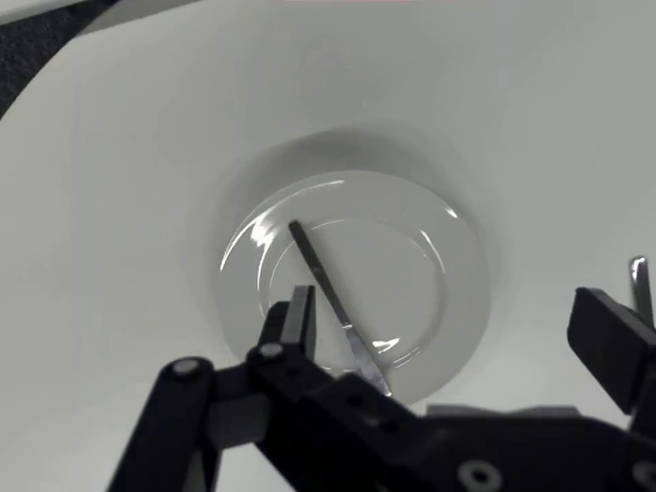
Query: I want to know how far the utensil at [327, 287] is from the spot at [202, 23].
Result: 24.6 centimeters
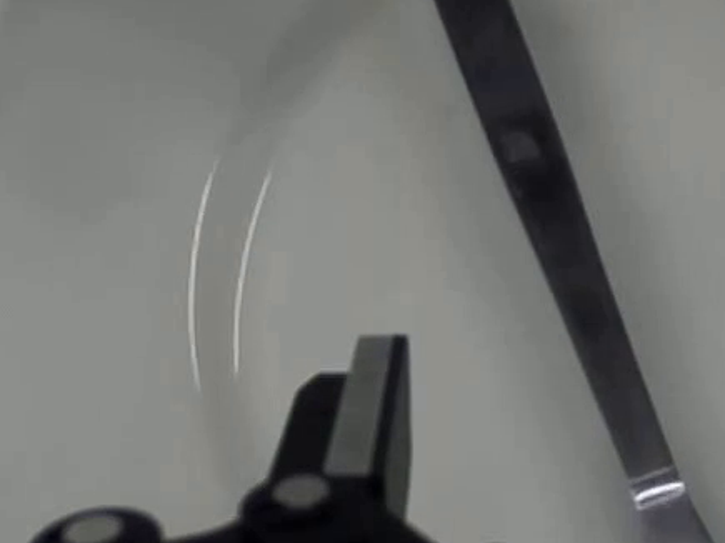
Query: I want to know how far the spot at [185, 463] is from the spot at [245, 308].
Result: 3.0 centimeters
